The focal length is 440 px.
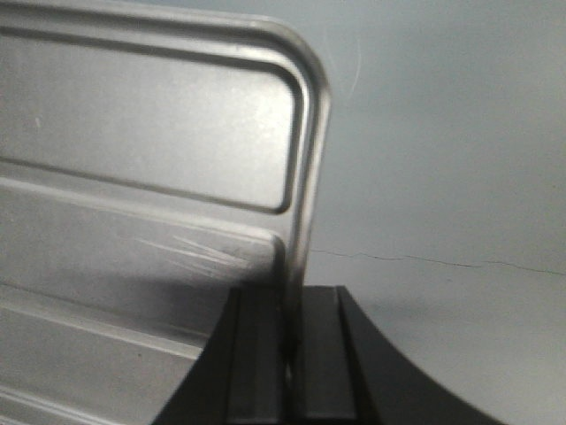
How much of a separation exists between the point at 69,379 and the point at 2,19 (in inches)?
4.26

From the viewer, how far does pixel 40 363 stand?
0.141 metres

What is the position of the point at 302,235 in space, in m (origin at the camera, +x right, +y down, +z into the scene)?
(0.005, 0.010, 0.112)

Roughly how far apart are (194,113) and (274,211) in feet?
0.107

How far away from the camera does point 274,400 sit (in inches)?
2.88

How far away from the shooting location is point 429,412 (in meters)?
0.063

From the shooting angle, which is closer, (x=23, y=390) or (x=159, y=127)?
(x=159, y=127)

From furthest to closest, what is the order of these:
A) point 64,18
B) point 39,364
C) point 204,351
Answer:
point 39,364
point 64,18
point 204,351

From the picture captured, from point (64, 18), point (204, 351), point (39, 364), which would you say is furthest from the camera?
point (39, 364)

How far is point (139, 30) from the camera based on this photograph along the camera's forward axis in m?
0.106

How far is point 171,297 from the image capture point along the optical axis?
122mm

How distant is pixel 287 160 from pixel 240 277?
34 millimetres

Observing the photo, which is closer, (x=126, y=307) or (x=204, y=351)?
(x=204, y=351)

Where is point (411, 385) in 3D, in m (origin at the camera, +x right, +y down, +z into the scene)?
(0.021, 0.030, 0.070)

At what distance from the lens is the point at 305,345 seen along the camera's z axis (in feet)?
0.289

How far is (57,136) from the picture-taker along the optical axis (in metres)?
0.119

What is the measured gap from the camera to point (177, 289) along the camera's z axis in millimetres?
121

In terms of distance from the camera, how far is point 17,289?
0.134 meters

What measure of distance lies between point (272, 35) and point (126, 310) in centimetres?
8.6

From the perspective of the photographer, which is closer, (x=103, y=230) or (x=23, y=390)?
(x=103, y=230)

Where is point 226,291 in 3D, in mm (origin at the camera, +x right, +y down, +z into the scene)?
(-15, 26, 119)

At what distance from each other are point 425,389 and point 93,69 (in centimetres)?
10.5
